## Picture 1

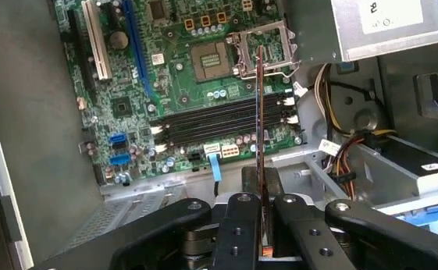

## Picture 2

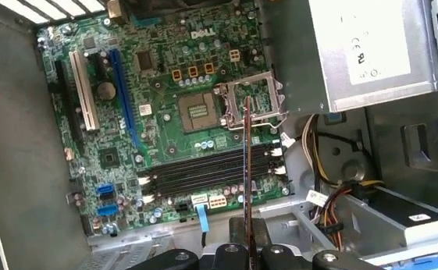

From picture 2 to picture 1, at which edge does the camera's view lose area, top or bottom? top
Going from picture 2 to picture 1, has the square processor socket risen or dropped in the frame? risen
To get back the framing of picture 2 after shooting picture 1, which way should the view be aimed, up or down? up
